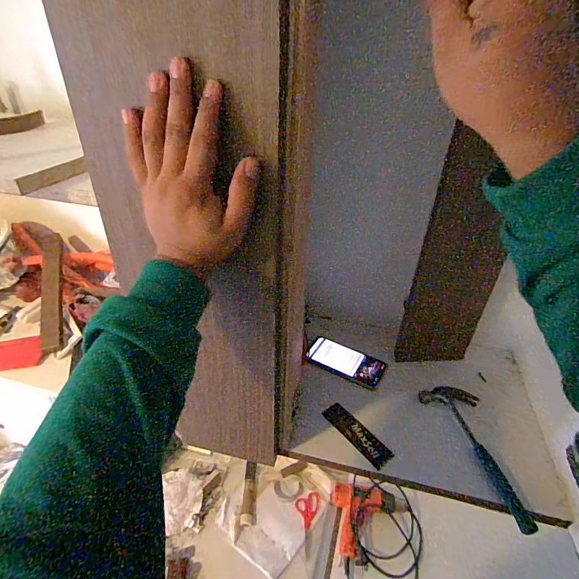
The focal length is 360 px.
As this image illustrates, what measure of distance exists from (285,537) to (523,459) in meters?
0.716

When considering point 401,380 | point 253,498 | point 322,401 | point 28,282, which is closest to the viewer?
point 322,401

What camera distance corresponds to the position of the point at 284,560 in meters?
0.991

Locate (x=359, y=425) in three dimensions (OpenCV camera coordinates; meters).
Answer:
(0.125, 0.242, 0.630)

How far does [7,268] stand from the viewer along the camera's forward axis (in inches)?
33.08

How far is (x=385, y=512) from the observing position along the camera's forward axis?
1.015 meters

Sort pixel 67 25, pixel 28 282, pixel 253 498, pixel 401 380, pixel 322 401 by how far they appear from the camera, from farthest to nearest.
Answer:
pixel 253 498 → pixel 28 282 → pixel 401 380 → pixel 322 401 → pixel 67 25

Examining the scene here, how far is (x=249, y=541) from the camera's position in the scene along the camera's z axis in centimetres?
102.5

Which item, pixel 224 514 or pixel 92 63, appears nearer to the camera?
pixel 92 63

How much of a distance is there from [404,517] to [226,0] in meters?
1.205

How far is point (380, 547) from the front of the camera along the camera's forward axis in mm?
962

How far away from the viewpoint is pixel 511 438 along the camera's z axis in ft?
2.225

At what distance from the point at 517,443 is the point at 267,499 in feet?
2.494

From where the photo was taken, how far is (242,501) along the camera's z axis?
1.100 m

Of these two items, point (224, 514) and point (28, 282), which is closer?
point (28, 282)

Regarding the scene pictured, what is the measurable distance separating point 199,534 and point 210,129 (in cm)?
113.7

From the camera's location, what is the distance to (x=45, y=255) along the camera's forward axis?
83.4 cm

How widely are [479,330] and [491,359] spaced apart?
60 mm

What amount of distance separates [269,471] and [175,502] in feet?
0.966

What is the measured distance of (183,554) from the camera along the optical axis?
99.4 cm

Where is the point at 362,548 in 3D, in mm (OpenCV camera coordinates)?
(199, 703, 957)

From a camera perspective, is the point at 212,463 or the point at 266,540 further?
the point at 212,463

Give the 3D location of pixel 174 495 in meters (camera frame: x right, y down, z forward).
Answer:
(-0.353, 0.634, 1.100)
